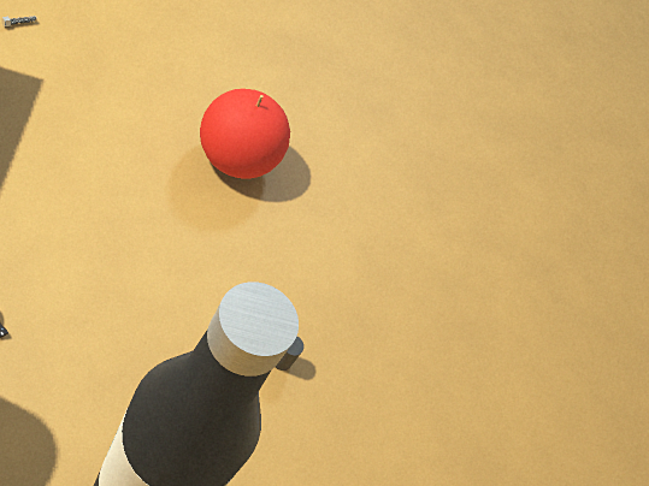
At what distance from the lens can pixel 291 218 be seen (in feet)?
2.021

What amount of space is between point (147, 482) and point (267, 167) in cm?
29.9

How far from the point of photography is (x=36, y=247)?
519 millimetres

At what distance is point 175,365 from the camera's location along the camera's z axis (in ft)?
1.068

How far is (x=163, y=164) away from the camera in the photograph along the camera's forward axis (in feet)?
1.963

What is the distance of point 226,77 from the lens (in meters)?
0.678

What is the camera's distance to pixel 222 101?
580 mm

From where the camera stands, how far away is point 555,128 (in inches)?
32.23

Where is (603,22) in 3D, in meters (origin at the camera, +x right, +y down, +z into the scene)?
(0.356, -0.282, 0.988)

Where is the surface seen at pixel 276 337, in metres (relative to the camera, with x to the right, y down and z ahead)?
(-0.017, 0.034, 0.276)

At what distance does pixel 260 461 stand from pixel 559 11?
0.715 meters

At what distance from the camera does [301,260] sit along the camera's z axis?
596mm

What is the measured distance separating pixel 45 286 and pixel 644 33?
2.762 feet

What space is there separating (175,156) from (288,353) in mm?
192

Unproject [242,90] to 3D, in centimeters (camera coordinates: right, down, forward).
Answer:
(-6.3, -11.6, 58.9)

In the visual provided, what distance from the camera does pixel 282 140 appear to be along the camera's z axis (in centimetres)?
58.7

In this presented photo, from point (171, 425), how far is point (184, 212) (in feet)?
0.931

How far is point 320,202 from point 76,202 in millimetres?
195
